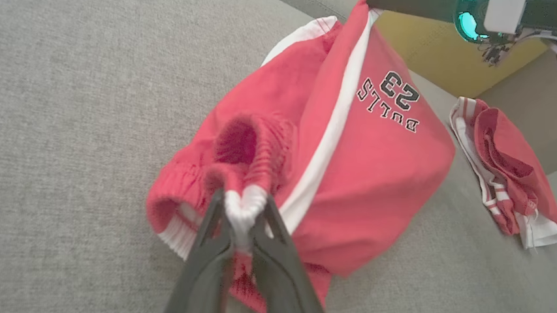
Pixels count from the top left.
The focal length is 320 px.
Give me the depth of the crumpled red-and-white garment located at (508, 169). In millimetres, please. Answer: 368 millimetres
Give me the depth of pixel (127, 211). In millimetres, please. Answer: 131 millimetres
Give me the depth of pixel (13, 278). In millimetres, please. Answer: 97 millimetres
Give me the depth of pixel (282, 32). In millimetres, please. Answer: 310 millimetres
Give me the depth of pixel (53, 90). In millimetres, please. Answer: 138 millimetres
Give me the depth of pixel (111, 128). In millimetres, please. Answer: 147 millimetres
